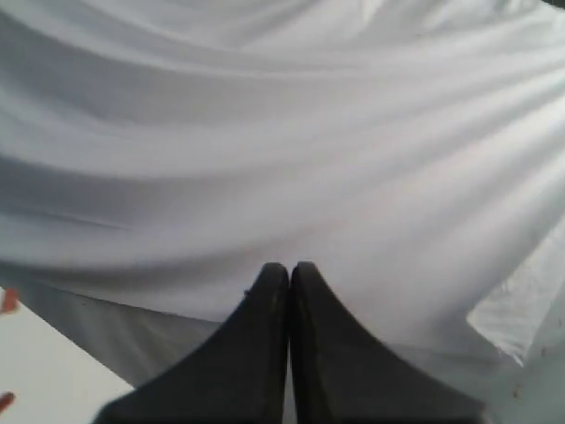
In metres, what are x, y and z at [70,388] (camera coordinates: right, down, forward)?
(-0.271, 0.226, 0.607)

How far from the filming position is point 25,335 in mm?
659

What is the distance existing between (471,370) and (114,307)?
861 millimetres

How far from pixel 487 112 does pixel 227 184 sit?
1.921 feet

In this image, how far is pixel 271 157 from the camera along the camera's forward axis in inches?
40.68

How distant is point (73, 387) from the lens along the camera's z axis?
612mm

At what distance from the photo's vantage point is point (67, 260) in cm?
115.9

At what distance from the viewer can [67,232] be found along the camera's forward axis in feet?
3.80

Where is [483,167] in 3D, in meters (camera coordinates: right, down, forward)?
(0.427, -0.096, 0.986)

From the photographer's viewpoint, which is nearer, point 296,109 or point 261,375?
point 261,375

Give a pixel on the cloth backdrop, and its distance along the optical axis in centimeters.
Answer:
(265,125), 103.1 centimeters

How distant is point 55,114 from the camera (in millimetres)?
1124

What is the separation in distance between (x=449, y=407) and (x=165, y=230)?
42.96 inches

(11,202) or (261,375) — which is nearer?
(261,375)

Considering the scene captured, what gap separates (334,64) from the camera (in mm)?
983

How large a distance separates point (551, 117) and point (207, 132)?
738 mm

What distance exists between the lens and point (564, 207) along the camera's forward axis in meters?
0.98
